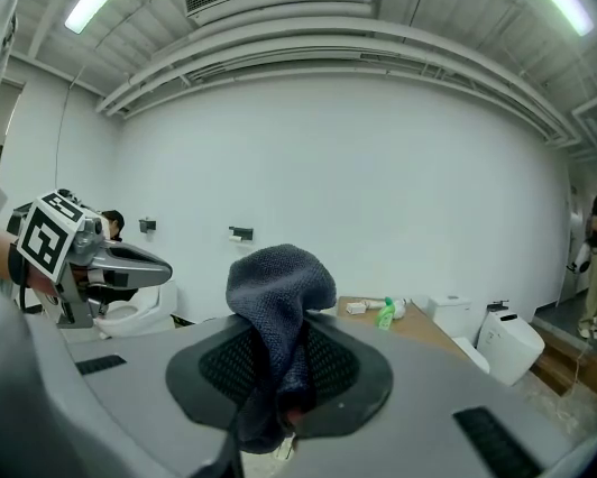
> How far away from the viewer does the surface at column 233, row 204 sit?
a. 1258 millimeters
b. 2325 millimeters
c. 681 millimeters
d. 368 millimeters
a
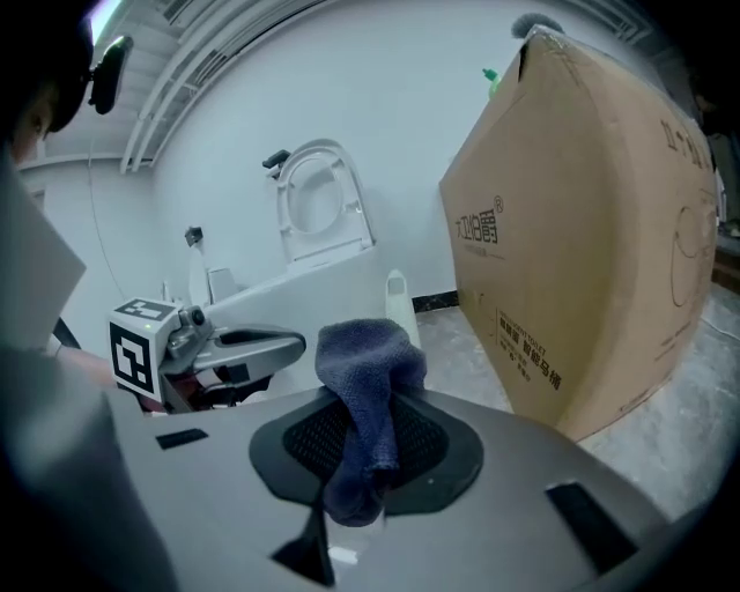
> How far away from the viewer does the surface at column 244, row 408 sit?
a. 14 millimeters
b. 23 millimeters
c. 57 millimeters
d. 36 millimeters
c
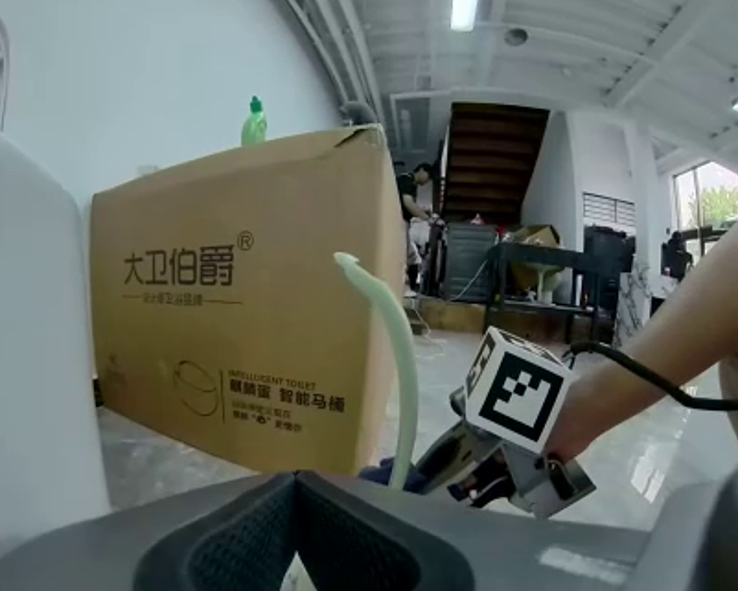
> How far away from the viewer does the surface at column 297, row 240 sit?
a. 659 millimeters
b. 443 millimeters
b
